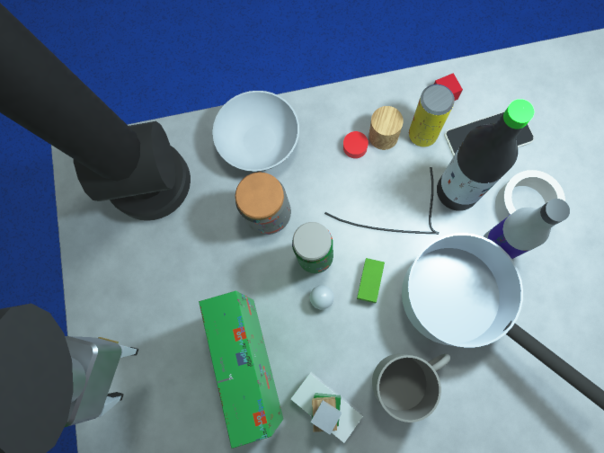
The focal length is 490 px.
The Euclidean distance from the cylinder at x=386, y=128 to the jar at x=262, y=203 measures 9.8 inches.
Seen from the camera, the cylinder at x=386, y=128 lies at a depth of 32.0 inches.
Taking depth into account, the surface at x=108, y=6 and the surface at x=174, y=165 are 50.5 inches apart.
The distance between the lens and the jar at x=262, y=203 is 29.5 inches.
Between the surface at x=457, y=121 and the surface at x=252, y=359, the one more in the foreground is the surface at x=252, y=359.
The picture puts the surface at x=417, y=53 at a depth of 66.5 inches.
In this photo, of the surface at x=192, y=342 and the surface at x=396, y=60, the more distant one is the surface at x=396, y=60.
